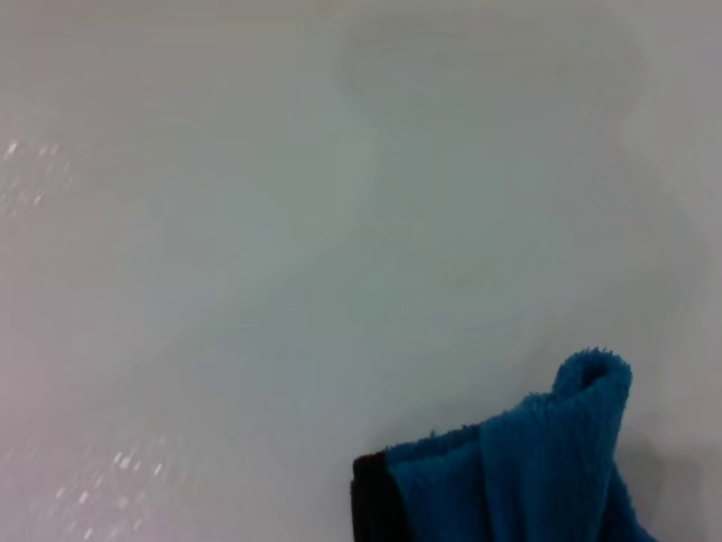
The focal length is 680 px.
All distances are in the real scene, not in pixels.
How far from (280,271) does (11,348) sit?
0.09 metres

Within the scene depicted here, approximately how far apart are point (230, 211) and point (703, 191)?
153 millimetres

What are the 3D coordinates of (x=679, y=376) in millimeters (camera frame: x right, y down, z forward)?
(94, 31, 208)

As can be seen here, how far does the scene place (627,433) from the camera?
205mm

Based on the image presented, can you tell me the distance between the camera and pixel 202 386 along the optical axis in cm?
20.9

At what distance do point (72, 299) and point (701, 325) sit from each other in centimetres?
19.5

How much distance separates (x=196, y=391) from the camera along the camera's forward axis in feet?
0.68

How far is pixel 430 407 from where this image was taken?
0.21 m

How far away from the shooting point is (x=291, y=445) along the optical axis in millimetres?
205

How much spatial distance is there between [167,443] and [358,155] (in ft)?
0.35

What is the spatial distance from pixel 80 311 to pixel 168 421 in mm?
45

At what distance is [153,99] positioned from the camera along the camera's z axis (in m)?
0.23

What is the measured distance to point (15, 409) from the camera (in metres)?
0.21

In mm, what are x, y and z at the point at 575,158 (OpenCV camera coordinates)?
(68, -37, 226)

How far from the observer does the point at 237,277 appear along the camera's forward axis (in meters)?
0.22

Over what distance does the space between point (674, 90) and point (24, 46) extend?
22.3 cm

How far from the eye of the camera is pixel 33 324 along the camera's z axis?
0.21m

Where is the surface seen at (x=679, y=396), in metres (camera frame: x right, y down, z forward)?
(0.093, 0.037, 0.207)
